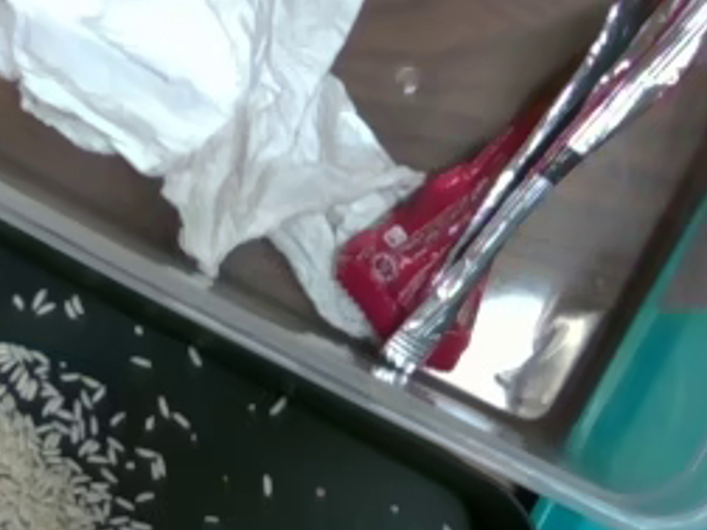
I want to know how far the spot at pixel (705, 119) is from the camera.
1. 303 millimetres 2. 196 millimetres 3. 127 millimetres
1

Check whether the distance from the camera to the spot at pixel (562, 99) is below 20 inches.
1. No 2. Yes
2

